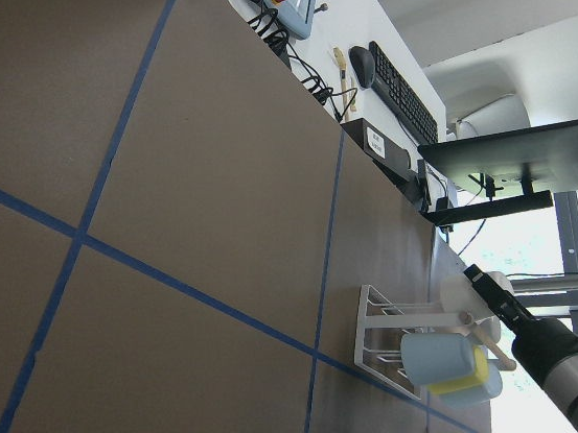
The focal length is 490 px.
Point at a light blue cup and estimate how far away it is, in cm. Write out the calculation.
Pixel: (435, 357)
Opposite edges: (402, 361), (472, 350)
Span in the image = √((472 - 402)² + (361 - 350)²) = 71 px
Actual span ≈ 10.0 cm
Depth = focal length · actual span / span in the image = 490 · 10.0 / 71 = 69.0 cm
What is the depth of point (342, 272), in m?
0.780
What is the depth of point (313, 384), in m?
0.661
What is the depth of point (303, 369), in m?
0.653
